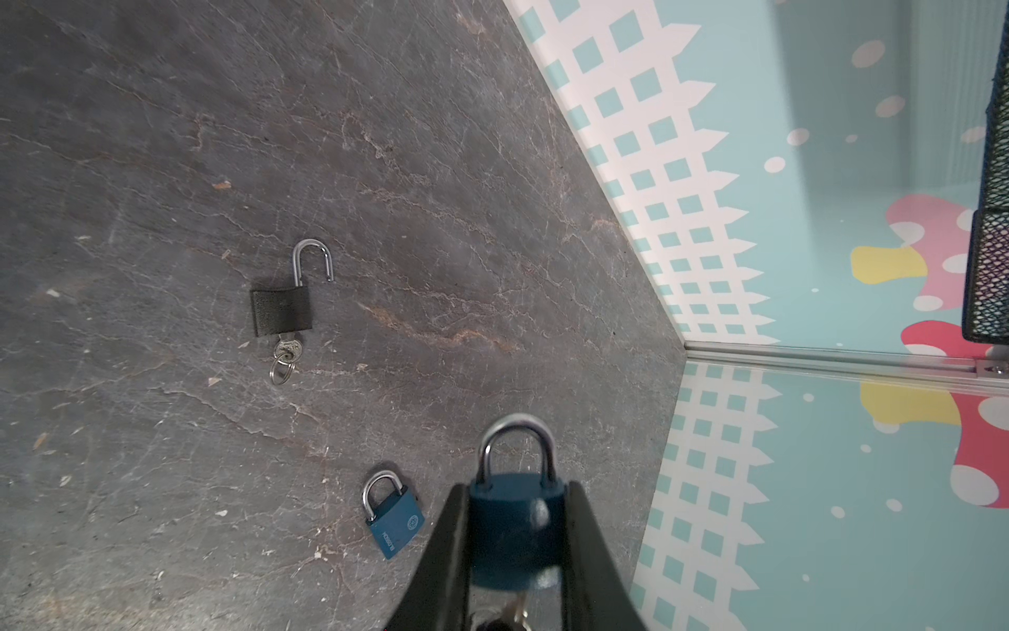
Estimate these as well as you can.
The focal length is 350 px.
Does the silver shackle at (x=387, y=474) need to move down or up in the image so that it reaches the black padlock at (x=281, y=307)? up
Assuming the camera doesn't move, which way should the black padlock at (x=281, y=307) be pushed sideways so it sits in the horizontal centre of the image? right
The blue padlock at (x=394, y=520) stays where it is. Does the black padlock at (x=281, y=307) need to move up or down in the image to get there? down
